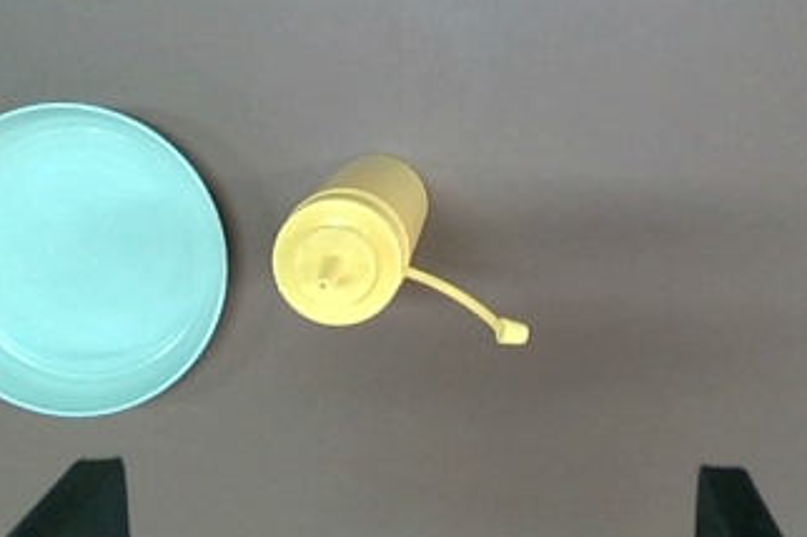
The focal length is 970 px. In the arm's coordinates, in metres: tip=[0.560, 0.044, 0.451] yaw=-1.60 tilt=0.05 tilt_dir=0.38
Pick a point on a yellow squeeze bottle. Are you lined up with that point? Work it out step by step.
Yellow squeeze bottle: pixel (342, 252)
Where the gripper would land: (475, 180)
Offset right in the picture ≈ -0.058 m
Offset up in the picture ≈ -0.013 m
Picture right, in the arm's axes = (cos(yaw), sin(yaw)) = (cos(-1.60), sin(-1.60)) = (-0.029, -1.000)
Picture up, in the arm's axes = (-sin(yaw), cos(yaw)) = (1.000, -0.029)
Move = offset right · picture right + offset up · picture up = -0.058 · (-0.029, -1.000) + (-0.013) · (1.000, -0.029) = (-0.011, 0.058) m
New position = tip + move = (0.560, 0.044) + (-0.011, 0.058) = (0.549, 0.102) m
Length of the move = √((-0.011)² + 0.058²) = 0.059 m
Lined up (within 0.02 m)? 0.059 ≥ 0.02, so no
